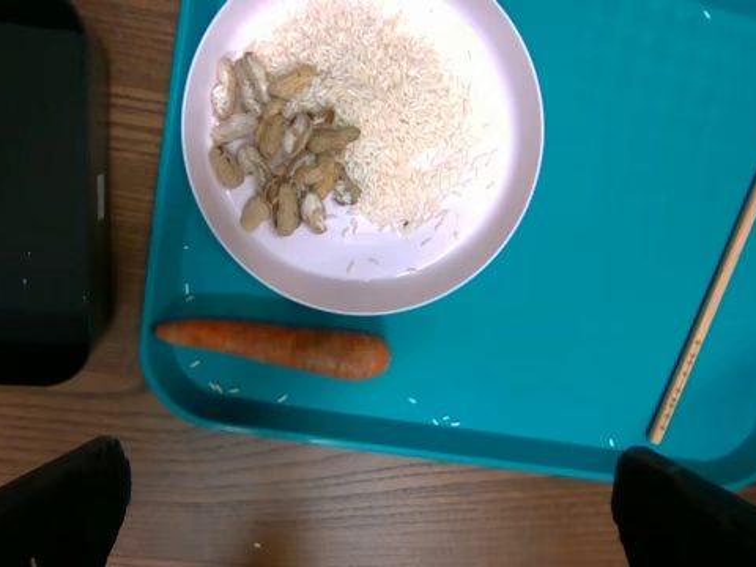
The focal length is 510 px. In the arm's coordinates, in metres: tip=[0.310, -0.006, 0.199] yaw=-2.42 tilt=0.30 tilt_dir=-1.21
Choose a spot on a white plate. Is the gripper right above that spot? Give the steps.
White plate: pixel (374, 273)
Going straight down, the gripper lands at: (333, 284)
Offset right in the picture ≈ 0.023 m
Offset up in the picture ≈ 0.005 m
Picture right, in the arm's axes = (cos(yaw), sin(yaw)) = (cos(-2.42), sin(-2.42)) = (-0.751, -0.661)
Picture up, in the arm's axes = (-sin(yaw), cos(yaw)) = (0.661, -0.751)
Move = offset right × picture right + offset up × picture up = 0.023 × (-0.751, -0.661) + 0.005 × (0.661, -0.751) = (-0.014, -0.019) m
Target = tip + move = (0.310, -0.006) + (-0.014, -0.019) = (0.296, -0.025) m
Distance to move = √((-0.014)² + (-0.019)²) = 0.024 m
Lined up (within 0.02 m)? 0.024 ≥ 0.02, so no
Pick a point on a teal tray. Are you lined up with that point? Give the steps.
Teal tray: pixel (534, 359)
Going straight down, the gripper lands at: (333, 284)
Offset right in the picture ≈ 0.124 m
Offset up in the picture ≈ -0.051 m
Picture right, in the arm's axes = (cos(yaw), sin(yaw)) = (cos(-2.42), sin(-2.42)) = (-0.751, -0.661)
Picture up, in the arm's axes = (-sin(yaw), cos(yaw)) = (0.661, -0.751)
Move = offset right × picture right + offset up × picture up = 0.124 × (-0.751, -0.661) + (-0.051) × (0.661, -0.751) = (-0.127, -0.044) m
Target = tip + move = (0.310, -0.006) + (-0.127, -0.044) = (0.183, -0.050) m
Distance to move = √((-0.127)² + (-0.044)²) = 0.134 m
Lined up (within 0.02 m)? 0.134 ≥ 0.02, so no
